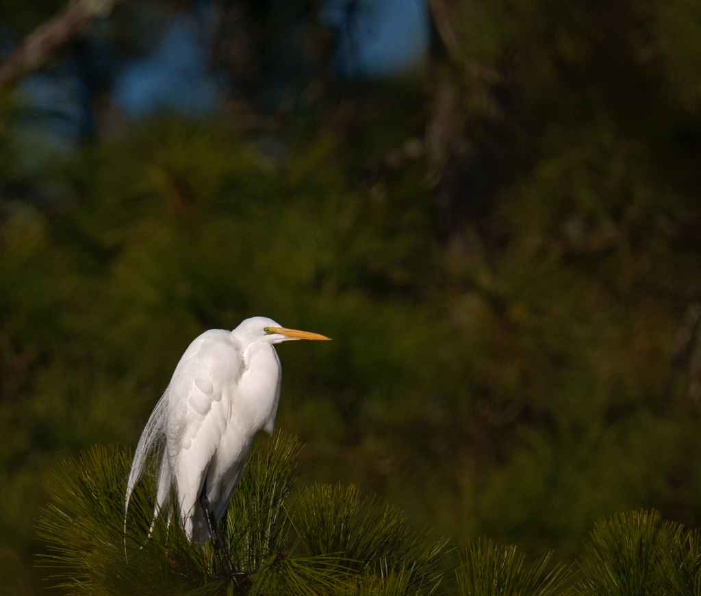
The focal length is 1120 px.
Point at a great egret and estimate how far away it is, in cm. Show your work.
Location: (212, 422)
Endpoints: (149, 534), (259, 317)
Span in the image = sqrt((259 - 149)^2 + (534 - 317)^2) = 243 px
True span ≈ 46.0 cm
Depth = focal length * true span / span in the image = 1120 * 46.0 / 243 = 212.0 cm
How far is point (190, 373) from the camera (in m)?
2.071
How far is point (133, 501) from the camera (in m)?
1.817
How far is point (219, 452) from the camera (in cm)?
217.7
